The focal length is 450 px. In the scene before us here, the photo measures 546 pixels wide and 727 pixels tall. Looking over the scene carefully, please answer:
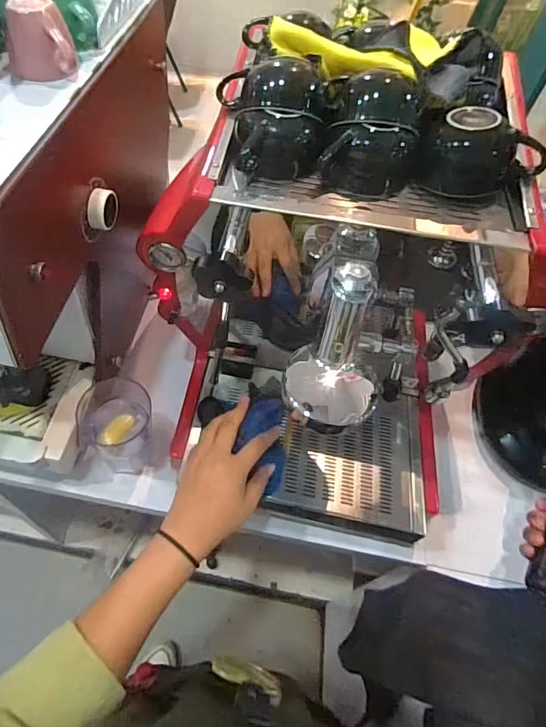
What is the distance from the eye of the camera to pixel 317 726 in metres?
0.451

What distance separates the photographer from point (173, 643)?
1278 mm

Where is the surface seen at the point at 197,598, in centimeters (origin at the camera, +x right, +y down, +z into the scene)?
(-22.3, 66.1, 133.7)

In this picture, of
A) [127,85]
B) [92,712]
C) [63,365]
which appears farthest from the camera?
[63,365]

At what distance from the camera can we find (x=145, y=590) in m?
0.429

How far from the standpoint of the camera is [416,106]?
436 mm

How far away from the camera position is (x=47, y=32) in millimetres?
350

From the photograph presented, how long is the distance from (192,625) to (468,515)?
96.2 centimetres

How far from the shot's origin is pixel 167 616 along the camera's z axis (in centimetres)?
129.4

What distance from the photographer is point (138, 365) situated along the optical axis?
70.0cm

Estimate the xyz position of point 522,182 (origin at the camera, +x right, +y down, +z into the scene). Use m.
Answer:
(0.241, -0.178, 0.447)

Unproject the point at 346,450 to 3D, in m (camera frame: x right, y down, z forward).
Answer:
(0.090, 0.107, 0.596)

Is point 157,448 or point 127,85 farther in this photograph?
point 157,448

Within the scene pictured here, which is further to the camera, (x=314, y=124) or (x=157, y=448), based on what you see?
(x=157, y=448)

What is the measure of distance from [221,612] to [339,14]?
2.628m

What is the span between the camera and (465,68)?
1.421 feet

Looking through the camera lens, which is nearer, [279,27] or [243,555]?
[279,27]

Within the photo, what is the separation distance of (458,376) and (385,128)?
281mm

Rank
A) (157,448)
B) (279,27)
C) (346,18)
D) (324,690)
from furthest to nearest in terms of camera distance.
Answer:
(346,18)
(324,690)
(157,448)
(279,27)

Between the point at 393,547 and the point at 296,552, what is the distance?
30.64 inches

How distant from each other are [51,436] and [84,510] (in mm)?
848

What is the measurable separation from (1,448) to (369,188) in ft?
1.700

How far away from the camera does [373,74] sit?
0.442 meters
